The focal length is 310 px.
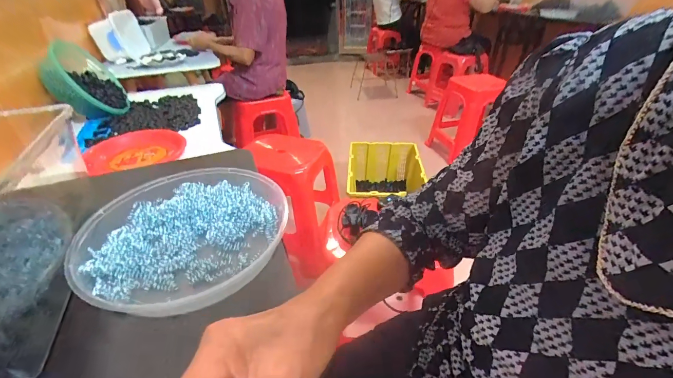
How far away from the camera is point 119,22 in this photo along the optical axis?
63.34 inches

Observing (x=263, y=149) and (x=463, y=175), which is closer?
(x=463, y=175)

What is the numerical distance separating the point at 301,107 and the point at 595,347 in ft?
7.575

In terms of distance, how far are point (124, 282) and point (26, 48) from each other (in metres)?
1.315

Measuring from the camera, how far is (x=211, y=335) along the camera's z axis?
0.170m

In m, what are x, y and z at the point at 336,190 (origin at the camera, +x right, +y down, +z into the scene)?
(0.001, 0.007, 1.284)

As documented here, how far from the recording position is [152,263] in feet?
1.150

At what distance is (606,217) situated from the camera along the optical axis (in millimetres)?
168

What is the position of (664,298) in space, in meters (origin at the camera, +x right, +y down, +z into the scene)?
(0.143, 0.048, 0.135)

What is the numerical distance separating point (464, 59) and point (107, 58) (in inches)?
92.41

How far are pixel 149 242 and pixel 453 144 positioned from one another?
1.872 m

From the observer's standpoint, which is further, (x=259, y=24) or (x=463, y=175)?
(x=259, y=24)

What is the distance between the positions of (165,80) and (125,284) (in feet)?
4.502

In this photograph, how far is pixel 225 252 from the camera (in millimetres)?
367

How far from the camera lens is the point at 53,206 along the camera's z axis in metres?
0.364

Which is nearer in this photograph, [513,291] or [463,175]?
[513,291]

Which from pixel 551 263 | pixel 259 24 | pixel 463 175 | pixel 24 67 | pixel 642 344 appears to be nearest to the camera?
pixel 642 344

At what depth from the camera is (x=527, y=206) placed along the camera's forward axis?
219 millimetres

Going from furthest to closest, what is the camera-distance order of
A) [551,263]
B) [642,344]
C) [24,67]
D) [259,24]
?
[259,24]
[24,67]
[551,263]
[642,344]

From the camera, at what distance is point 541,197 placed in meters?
0.210

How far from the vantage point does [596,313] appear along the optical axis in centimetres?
17.2

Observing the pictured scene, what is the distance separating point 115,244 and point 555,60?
46.7 centimetres

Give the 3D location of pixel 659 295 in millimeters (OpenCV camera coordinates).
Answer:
(143, 47, 137)
